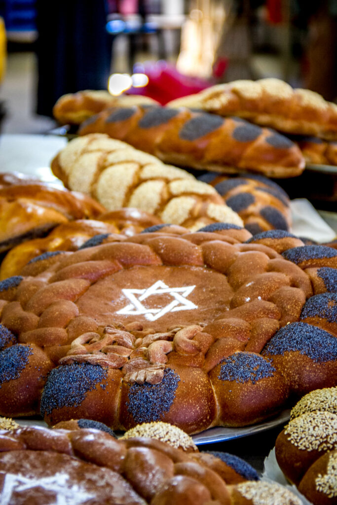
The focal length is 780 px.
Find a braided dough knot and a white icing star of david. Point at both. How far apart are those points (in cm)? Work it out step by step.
Braided dough knot: at (187, 340), depth: about 73.9 cm
White icing star of david: at (153, 291), depth: about 84.2 cm
Gap in the image plane: about 5.4 cm
Depth gap = 84.2 - 73.9 = 10.3 cm
Total distance = sqrt(gap in the image plane^2 + depth gap^2) = sqrt(5.4^2 + 10.3^2) = 11.6 cm
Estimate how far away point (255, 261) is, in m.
0.833
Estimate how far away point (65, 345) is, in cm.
75.8
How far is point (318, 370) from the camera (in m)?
0.720
